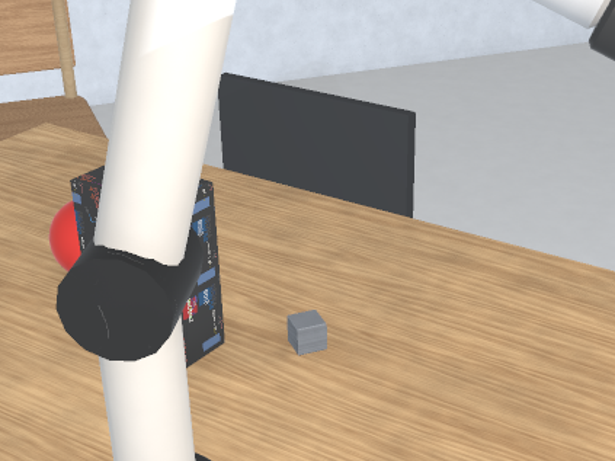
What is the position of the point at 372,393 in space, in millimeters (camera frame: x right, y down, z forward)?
(53, 133, 851)

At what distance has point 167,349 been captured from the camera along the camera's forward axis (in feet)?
2.08

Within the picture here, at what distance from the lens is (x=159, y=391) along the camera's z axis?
642 mm

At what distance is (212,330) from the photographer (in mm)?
907

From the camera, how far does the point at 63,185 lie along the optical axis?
1.24 meters

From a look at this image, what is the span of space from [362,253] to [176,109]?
53.8cm

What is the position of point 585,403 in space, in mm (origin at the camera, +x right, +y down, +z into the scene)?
(223, 139, 830)

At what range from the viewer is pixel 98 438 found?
0.81 metres

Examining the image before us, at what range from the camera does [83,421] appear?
83.0 centimetres

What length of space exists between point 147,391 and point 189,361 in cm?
25.3

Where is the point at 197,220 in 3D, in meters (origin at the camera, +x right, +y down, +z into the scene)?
(-0.088, -0.008, 0.854)

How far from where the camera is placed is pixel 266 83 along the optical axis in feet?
8.64

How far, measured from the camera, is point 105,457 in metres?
0.79

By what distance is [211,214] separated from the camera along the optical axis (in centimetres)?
86.7
